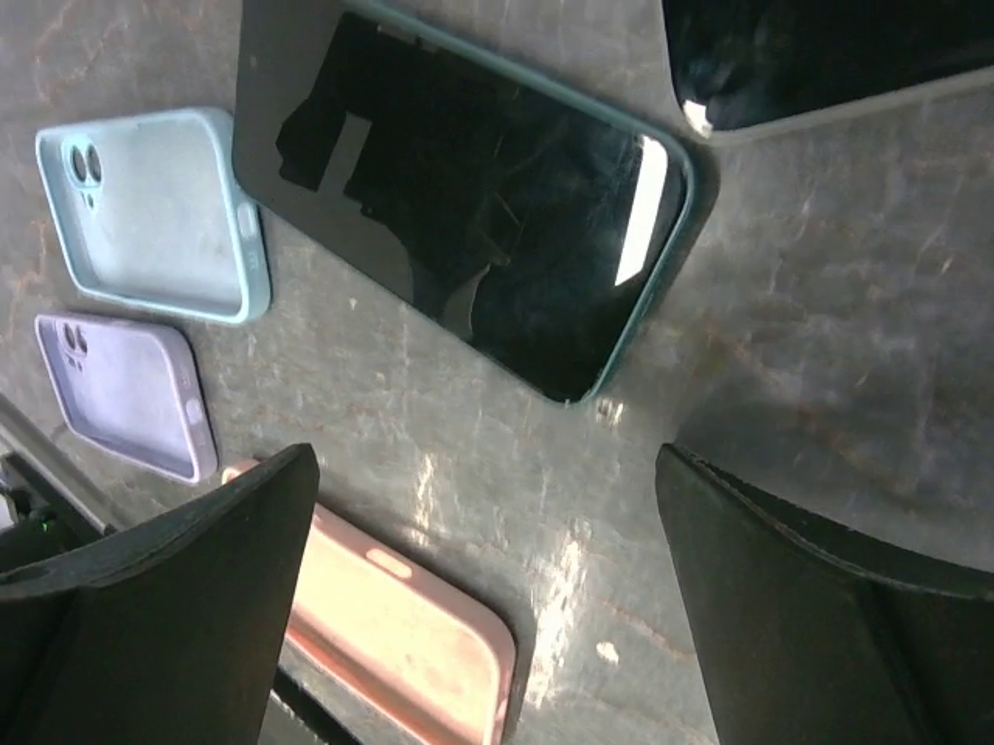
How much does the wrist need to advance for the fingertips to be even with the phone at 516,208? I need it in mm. 45 mm in the pointing direction.
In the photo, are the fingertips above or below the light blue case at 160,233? The fingertips appear below the light blue case at 160,233 in the photo.
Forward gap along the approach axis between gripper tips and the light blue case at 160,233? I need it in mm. Still 134 mm.
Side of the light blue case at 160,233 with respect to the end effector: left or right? It's left for the light blue case at 160,233.
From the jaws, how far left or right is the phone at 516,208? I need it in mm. Maybe 8 mm right.
